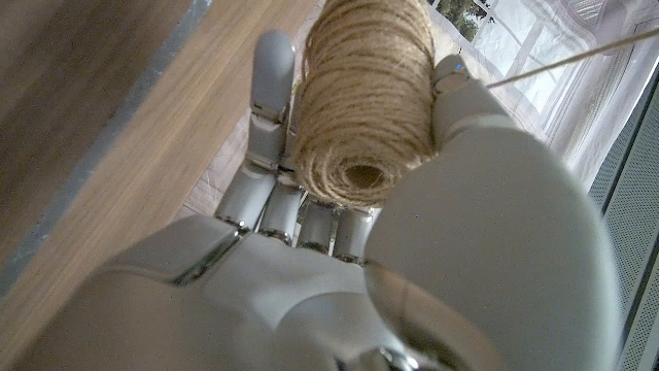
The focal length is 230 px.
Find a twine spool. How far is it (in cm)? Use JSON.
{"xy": [365, 134], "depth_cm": 7.9}
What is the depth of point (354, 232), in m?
0.123
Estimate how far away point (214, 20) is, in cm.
20.6
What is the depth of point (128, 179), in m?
0.221
